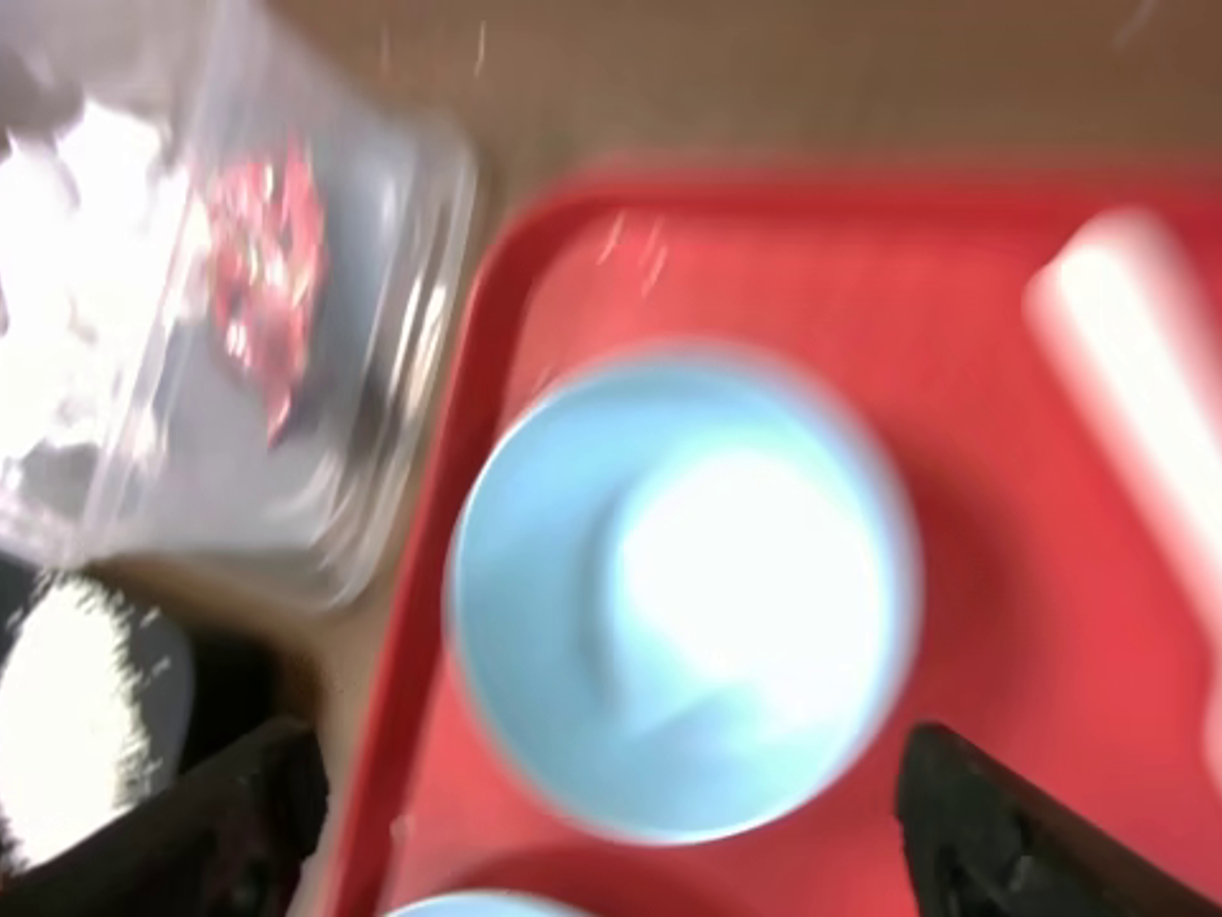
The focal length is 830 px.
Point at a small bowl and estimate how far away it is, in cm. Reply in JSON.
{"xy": [678, 599], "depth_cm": 24.5}
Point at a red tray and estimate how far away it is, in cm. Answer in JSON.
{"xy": [996, 284], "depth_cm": 22.3}
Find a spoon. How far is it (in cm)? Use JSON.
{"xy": [1213, 513], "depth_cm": 18.7}
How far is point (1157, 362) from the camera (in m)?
0.196
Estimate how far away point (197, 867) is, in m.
0.068
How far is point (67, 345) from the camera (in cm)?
36.2
